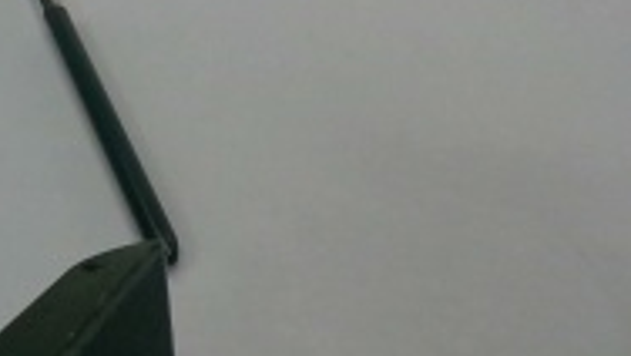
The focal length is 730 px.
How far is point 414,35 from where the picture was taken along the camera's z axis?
0.722ft

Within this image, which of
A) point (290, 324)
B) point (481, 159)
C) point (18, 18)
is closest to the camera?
point (290, 324)

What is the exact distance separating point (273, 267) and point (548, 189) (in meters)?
0.071

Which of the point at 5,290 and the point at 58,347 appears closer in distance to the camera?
the point at 58,347

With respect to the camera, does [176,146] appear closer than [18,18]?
Yes

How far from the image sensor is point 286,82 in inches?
8.31

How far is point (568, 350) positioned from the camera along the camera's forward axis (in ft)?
0.492

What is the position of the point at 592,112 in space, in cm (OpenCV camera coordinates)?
(7.5, -1.8, 19.4)

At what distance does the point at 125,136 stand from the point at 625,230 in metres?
0.131

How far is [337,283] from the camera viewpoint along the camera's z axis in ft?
0.547

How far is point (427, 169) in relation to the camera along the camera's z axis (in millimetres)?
186

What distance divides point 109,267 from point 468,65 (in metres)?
0.144

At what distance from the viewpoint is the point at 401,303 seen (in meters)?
0.162

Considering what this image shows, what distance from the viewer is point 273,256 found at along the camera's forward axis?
0.173m

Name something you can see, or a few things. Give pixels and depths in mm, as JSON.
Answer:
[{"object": "brush", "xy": [95, 102], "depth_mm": 209}]

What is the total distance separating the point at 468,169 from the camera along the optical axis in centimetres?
18.5

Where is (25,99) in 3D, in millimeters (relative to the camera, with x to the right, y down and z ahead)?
(-81, -22, 216)

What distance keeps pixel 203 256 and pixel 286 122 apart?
1.84 inches
